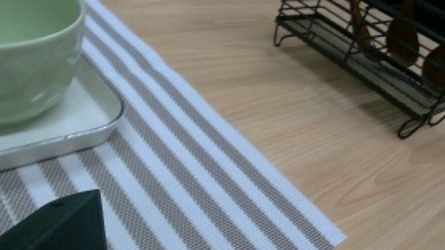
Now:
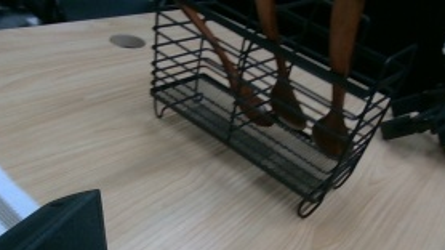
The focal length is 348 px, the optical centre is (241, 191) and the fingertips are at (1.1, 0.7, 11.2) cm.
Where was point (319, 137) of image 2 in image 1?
[429, 68]
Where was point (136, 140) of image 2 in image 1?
[259, 58]
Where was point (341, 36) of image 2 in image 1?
out of view
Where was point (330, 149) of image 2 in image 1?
[438, 80]
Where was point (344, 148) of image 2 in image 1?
out of view
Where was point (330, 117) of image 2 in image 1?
[444, 49]
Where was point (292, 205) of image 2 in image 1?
[392, 129]
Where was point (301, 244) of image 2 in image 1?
[400, 156]
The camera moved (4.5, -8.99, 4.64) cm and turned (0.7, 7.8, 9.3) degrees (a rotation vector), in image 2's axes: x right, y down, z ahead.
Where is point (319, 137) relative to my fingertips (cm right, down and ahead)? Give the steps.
Match in image 1: (429, 68)
Lens distortion: small
With the camera's turn undone = (429, 68) rotated by (-0.7, -7.8, -9.3) degrees = (351, 56)
Parallax in y = 56 - 137 = -81 px
Pixels from centre = 56 - 191 = -135 px
Depth = (focal length × move down - pixels from centre × move ahead) / parallax = (348 × (-8.99) - (-135) × 4.64) / (-81) = (-3128.52 - (-626.4)) / (-81) = -2502.12 / (-81) = 30.9 cm
Right of the camera = (x - centre x) × depth / focal length = (319 - 241) × 30.9 / 348 = 6.9 cm
Down from the camera = (y - centre y) × depth / focal length = (137 - 191) × 30.9 / 348 = -4.8 cm
From the fingertips = (right, down, depth) - fingertips = (6.9, -4.8, 30.9) - (1.1, 0.7, 11.2) = (5.8, -5.5, 19.7) cm
If I closed now, would that point be between the fingertips? no
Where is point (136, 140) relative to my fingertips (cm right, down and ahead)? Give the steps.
Match in image 1: (259, 58)
Lens distortion: small
With the camera's turn undone = (259, 58) rotated by (-0.7, -7.8, -9.3) degrees = (190, 65)
Parallax in y = 65 - 140 = -75 px
Pixels from centre = 65 - 191 = -126 px
Depth = (focal length × move down - pixels from centre × move ahead) / parallax = (348 × (-8.99) - (-126) × 4.64) / (-75) = (-3128.52 - (-584.64)) / (-75) = -2543.88 / (-75) = 33.9 cm
Right of the camera ≈ -10.3 cm
Down from the camera ≈ -5.1 cm
From the fingertips = (right, down, depth) - fingertips = (-10.3, -5.1, 33.9) - (1.1, 0.7, 11.2) = (-11.4, -5.8, 22.7) cm
If I closed now, would that point be between the fingertips? no
